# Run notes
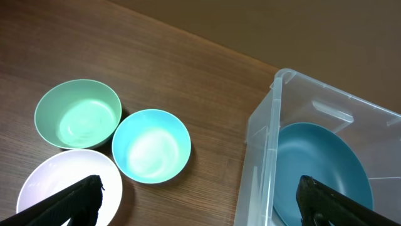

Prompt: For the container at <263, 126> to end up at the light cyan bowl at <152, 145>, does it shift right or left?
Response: left

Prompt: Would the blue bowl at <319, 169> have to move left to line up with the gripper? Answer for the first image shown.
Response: Yep.

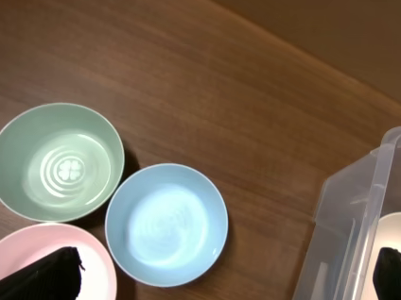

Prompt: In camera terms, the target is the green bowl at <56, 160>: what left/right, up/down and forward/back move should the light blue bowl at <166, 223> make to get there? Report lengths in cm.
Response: left: 12.1, up: 7.2, back: 0.9

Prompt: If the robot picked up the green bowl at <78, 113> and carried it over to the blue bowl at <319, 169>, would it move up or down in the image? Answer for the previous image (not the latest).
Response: down

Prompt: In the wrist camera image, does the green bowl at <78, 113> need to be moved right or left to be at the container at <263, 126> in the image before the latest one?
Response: right

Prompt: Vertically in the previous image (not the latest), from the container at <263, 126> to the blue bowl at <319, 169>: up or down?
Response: down

